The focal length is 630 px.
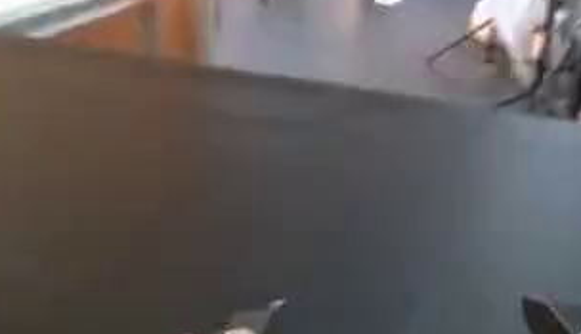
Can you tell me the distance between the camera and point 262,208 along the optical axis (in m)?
0.440

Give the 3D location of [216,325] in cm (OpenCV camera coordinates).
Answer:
(-3.7, 8.2, 33.1)

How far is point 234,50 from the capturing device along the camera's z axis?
3567 millimetres

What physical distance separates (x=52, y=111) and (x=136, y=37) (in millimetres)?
805

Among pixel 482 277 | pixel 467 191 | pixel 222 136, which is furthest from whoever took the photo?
pixel 222 136

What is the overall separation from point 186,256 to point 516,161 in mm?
292

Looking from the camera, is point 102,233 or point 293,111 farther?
point 293,111

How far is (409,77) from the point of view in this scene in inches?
130.51

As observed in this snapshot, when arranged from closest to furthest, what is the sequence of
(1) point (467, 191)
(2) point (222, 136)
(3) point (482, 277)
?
(3) point (482, 277)
(1) point (467, 191)
(2) point (222, 136)

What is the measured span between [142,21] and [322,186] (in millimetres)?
971

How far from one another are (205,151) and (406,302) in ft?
0.764

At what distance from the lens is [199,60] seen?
127.8cm

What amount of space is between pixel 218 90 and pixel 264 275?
31.6 centimetres

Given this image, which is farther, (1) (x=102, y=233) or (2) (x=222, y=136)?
(2) (x=222, y=136)

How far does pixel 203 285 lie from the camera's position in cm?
36.1

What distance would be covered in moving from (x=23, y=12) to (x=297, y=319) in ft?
2.551

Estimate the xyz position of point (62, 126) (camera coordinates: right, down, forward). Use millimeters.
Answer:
(-190, -34, 558)

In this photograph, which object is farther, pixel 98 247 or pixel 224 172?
pixel 224 172

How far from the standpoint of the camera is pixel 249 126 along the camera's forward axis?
569 mm

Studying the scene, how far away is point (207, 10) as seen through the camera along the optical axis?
4.119 ft

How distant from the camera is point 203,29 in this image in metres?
1.256

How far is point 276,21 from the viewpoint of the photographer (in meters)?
4.142

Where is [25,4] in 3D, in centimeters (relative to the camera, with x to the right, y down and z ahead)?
(-37.4, -23.3, 94.7)
